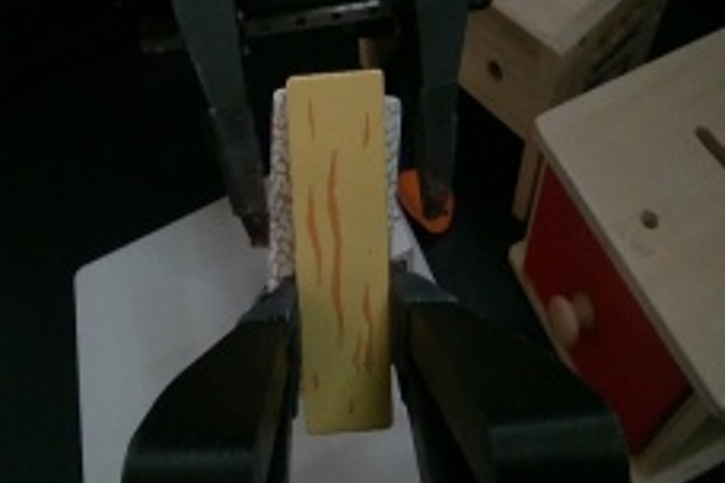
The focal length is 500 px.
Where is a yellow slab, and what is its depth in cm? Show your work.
Position in the image: (332, 122)
Edges: (296, 253), (385, 249)
Size in the image = √((385 - 296)² + (253 - 249)²) = 89 px
Real size ≈ 2.3 cm
Distance = focal length × real size / size in the image = 500 × 2.3 / 89 = 12.9 cm
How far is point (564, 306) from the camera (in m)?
0.294
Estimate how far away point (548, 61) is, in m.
0.313
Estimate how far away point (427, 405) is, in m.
0.117
